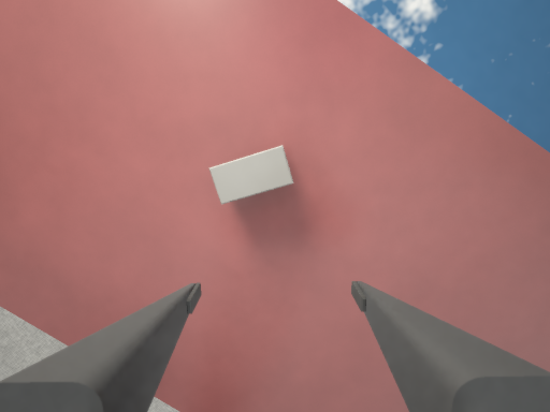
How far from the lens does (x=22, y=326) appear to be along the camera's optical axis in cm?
113.6

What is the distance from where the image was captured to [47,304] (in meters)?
0.216

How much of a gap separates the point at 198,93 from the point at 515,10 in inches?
8.48

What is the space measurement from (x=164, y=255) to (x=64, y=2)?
0.194m

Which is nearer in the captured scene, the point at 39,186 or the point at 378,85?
the point at 378,85

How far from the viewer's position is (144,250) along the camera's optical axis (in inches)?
7.95

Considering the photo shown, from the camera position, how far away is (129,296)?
0.691ft

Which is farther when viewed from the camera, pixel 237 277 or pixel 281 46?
pixel 237 277

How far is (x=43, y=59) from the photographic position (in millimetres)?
179

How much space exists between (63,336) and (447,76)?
1.227ft

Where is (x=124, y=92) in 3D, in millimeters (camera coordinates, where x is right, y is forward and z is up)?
(-111, 180, 83)

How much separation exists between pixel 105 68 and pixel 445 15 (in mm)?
236

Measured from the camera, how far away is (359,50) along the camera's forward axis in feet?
0.547

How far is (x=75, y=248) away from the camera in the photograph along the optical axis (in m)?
0.205

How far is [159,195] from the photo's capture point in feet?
0.633

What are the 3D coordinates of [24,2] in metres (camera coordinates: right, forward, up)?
(-0.177, 0.173, 0.143)
